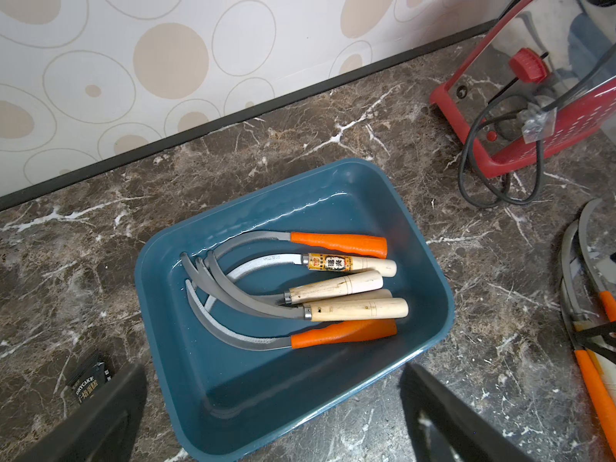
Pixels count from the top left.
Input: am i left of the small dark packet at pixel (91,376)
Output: no
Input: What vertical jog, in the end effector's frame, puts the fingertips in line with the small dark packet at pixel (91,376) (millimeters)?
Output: down 204 mm
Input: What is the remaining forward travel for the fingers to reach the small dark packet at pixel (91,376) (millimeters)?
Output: 144 mm
